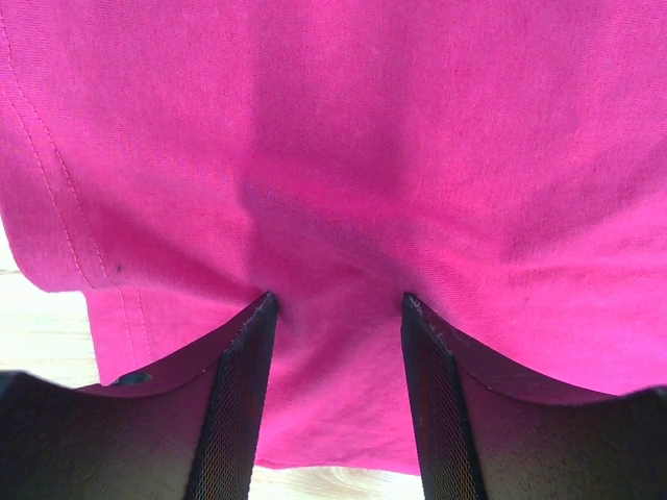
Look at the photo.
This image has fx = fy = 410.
<question>What's the depth to the spot at (398, 275)?</question>
<answer>146 mm</answer>
<question>Need depth of the spot at (242, 373) from the camera.</question>
<answer>99 mm</answer>
<question>How much distance separates the camera from the spot at (361, 444)?</question>
<answer>180 mm</answer>
<question>I want to know how far the spot at (304, 277) is from the camera.</question>
<answer>148 mm</answer>
<question>Between the spot at (22, 93) and the spot at (159, 293), how much farther out is the latter?</question>
<answer>29 mm</answer>
